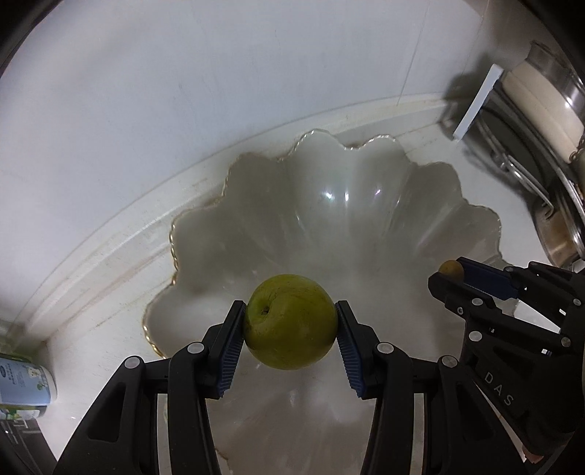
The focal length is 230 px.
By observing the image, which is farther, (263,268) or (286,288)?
(263,268)

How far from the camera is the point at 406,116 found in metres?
0.241

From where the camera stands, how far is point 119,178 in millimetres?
128

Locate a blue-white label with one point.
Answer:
(22,382)

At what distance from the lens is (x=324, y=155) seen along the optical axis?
17.3 centimetres

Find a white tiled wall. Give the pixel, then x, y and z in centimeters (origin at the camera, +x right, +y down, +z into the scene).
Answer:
[219,91], at (-4.9, -10.8, 12.3)

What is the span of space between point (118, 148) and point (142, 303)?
14.5 centimetres

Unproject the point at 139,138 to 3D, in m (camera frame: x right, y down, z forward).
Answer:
(-0.103, -0.075, 0.116)

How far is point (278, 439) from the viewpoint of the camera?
0.115 m

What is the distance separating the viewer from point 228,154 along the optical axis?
0.582ft

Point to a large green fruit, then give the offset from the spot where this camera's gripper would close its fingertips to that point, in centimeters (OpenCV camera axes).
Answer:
(290, 327), offset (0.1, -0.3, -4.5)

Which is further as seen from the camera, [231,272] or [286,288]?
[231,272]

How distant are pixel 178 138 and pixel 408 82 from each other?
10.71 inches

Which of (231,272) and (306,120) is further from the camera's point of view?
(306,120)

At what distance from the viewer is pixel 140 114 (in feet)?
0.334

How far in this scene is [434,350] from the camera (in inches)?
6.11

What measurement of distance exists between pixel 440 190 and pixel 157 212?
0.831 feet

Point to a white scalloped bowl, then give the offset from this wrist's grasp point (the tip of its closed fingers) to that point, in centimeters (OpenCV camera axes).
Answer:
(365, 205), offset (6.9, -7.3, 6.2)

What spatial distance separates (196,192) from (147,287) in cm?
10.7

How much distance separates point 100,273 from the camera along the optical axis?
169mm

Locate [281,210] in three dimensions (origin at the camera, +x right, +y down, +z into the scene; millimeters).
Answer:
(-7, -30, 180)
